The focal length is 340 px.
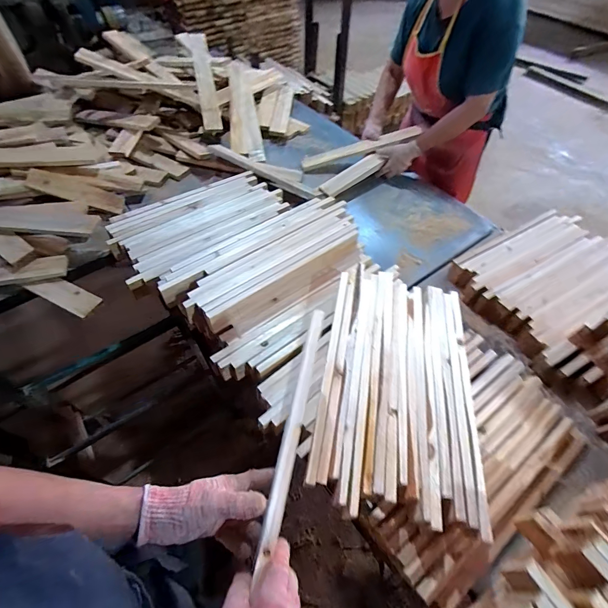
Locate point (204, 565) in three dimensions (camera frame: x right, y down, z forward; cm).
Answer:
(-22.2, 58.3, 76.3)

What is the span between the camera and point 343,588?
108.5cm

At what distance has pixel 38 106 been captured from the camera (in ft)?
4.283

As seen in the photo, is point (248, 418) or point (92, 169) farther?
point (248, 418)

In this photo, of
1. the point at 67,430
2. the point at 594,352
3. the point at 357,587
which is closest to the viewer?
the point at 594,352

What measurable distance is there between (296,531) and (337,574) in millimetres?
178

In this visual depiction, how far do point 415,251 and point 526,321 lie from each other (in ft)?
1.258

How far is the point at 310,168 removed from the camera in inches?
51.80

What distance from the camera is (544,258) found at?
99.6 cm

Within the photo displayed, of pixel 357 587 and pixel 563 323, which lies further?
pixel 357 587

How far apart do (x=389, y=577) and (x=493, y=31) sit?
1709 millimetres

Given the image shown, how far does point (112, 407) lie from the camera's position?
1377 mm

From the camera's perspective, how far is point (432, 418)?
0.651 meters

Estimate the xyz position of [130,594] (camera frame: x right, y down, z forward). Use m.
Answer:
(-0.173, 0.291, 0.344)

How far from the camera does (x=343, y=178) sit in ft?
4.096

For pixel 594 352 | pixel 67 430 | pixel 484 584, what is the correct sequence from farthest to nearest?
1. pixel 67 430
2. pixel 594 352
3. pixel 484 584

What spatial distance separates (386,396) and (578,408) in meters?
0.552

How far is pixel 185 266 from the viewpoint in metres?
0.867

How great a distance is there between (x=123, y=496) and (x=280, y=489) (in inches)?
7.46

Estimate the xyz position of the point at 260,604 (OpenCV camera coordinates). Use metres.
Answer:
(-0.047, 0.325, 0.369)

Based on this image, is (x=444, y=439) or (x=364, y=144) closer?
(x=444, y=439)

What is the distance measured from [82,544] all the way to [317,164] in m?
1.271

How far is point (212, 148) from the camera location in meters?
1.240
